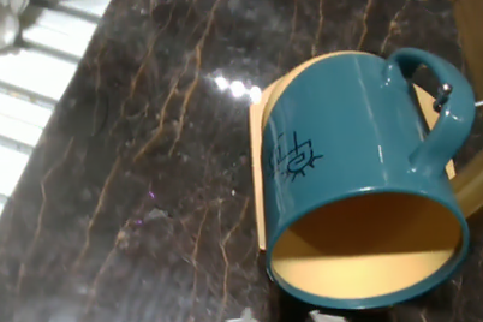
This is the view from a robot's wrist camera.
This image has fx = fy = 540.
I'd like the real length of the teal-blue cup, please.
12.0 centimeters
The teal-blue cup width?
7.9 centimeters
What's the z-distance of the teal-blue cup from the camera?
28.0 centimeters
